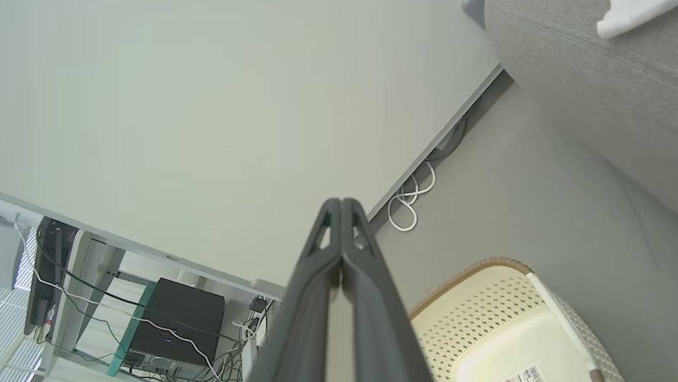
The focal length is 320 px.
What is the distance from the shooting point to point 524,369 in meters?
0.453

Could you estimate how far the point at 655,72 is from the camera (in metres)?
0.175

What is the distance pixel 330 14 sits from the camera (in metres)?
0.611

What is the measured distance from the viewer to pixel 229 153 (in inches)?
29.81

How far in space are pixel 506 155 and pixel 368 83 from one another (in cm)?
33.7

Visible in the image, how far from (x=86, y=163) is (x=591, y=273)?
102.7 centimetres

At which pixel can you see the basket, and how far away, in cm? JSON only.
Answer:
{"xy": [495, 311], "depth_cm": 48.9}

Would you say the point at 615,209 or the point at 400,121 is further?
the point at 400,121

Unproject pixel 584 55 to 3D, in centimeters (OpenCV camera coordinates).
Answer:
(18.6, -10.3, 22.8)

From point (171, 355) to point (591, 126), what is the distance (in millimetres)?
2082

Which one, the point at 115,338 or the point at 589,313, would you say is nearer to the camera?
the point at 589,313

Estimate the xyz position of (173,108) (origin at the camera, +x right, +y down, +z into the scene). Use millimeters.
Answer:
(-362, -180, 685)

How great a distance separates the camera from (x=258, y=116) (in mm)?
714

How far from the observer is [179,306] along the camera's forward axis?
1.947 meters

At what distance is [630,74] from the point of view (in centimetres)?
19.3

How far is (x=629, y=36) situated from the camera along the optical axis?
7.38 inches

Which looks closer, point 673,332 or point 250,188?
point 673,332

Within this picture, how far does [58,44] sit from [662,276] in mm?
1056
